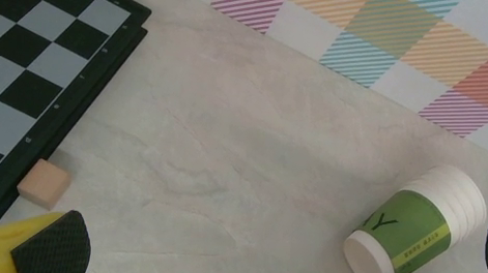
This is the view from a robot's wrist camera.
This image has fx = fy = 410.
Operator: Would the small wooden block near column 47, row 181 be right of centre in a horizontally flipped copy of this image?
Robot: yes
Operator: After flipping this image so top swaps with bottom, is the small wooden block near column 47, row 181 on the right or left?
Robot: left
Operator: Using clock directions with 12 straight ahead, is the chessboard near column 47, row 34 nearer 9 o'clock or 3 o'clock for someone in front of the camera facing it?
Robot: 3 o'clock
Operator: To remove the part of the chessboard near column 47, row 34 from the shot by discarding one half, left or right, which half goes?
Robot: left
